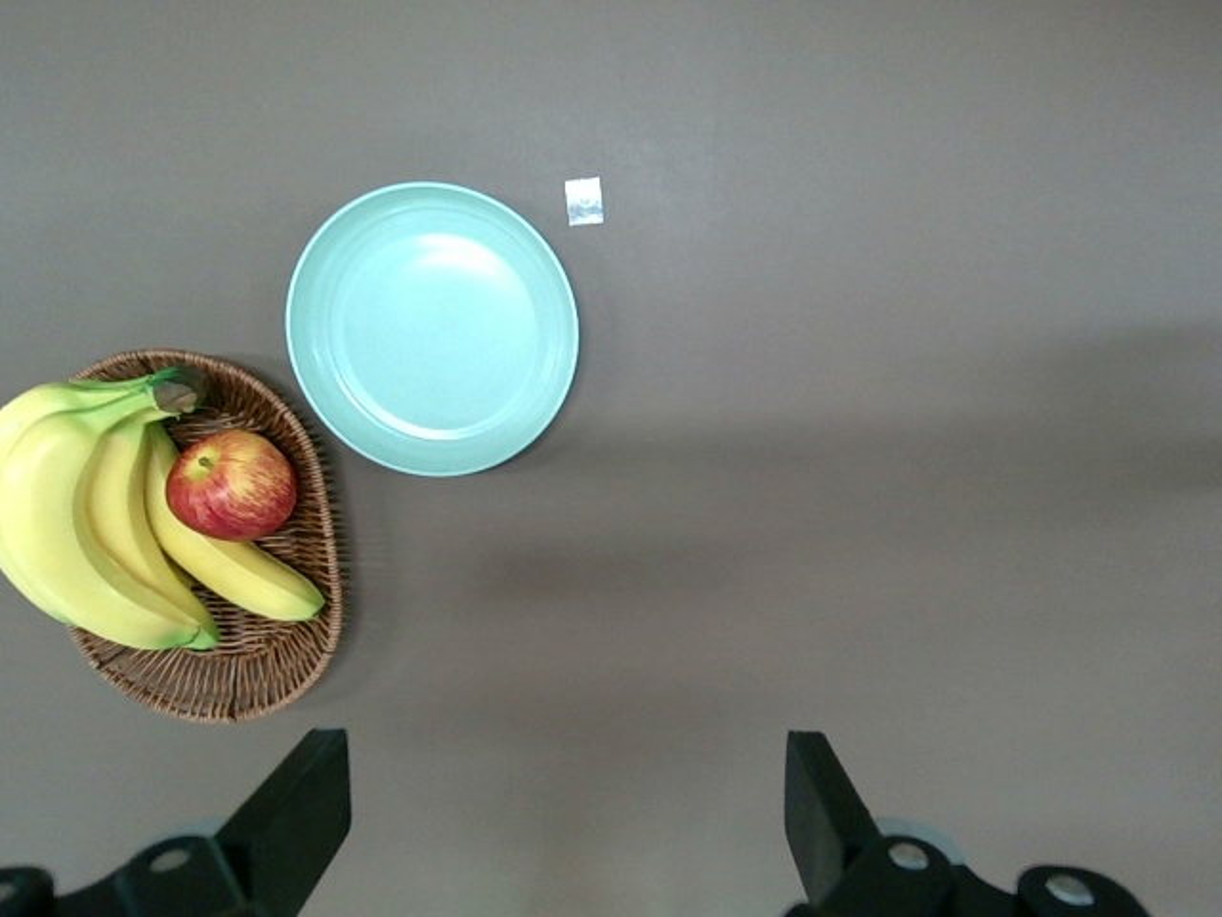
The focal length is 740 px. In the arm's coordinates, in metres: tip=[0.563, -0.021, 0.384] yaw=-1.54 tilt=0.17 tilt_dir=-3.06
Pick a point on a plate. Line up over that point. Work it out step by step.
Plate: pixel (430, 316)
Where the gripper would land: (597, 418)
Error right in the image: about -0.115 m
Error up in the image: about 0.076 m
Image right, in the arm's axes = (cos(yaw), sin(yaw)) = (cos(-1.54), sin(-1.54)) = (0.031, -1.000)
Image up, in the arm's axes = (-sin(yaw), cos(yaw)) = (1.000, 0.031)
Move = error right * image right + error up * image up = -0.115 * (0.031, -1.000) + 0.076 * (1.000, 0.031) = (0.072, 0.117) m
New position = tip + move = (0.563, -0.021) + (0.072, 0.117) = (0.635, 0.096) m
Length of the move = sqrt(0.072^2 + 0.117^2) = 0.137 m
Lined up before the move (within 0.02 m)? 0.137 >= 0.02, so no
